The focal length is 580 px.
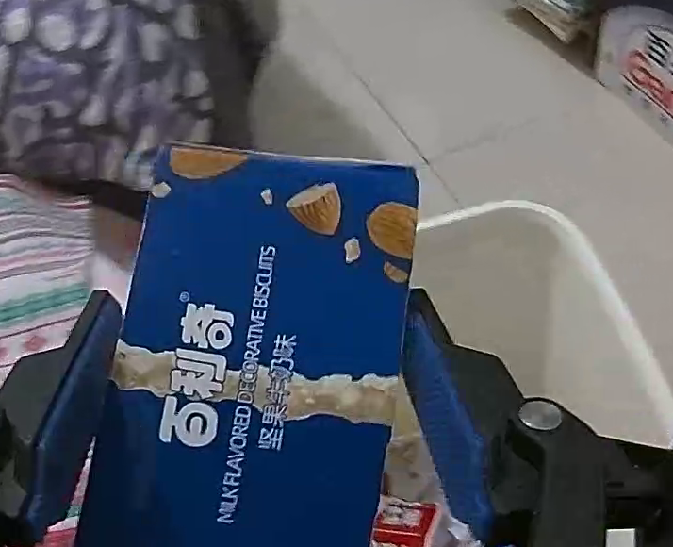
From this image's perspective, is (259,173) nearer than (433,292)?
Yes

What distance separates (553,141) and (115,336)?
74.8cm

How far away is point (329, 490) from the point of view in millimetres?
98

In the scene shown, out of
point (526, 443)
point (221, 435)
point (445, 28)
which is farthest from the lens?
point (445, 28)

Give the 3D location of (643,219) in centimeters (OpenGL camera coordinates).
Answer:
(38.0, 4.9, -64.7)

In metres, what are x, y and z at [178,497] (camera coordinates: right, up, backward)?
(-0.026, -0.040, -0.095)

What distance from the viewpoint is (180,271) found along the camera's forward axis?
107mm

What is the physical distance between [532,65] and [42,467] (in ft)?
3.008

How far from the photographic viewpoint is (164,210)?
110 mm

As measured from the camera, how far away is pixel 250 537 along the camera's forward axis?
9.4 centimetres

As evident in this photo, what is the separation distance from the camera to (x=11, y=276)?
0.347m

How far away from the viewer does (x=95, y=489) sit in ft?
0.305

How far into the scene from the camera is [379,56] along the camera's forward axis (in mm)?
901

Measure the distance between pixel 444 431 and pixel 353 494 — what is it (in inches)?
0.85

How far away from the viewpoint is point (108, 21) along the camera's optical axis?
424mm

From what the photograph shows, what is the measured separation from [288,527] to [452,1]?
106.5 centimetres

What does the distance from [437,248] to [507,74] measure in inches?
23.65

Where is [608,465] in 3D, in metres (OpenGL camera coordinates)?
(0.040, -0.030, -0.077)

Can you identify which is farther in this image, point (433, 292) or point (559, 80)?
point (559, 80)

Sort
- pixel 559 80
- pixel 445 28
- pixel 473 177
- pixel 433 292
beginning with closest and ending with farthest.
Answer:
pixel 433 292
pixel 473 177
pixel 559 80
pixel 445 28

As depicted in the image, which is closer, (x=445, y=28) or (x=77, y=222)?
(x=77, y=222)

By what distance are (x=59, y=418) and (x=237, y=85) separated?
505 millimetres

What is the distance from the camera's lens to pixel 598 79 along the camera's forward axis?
79.5cm
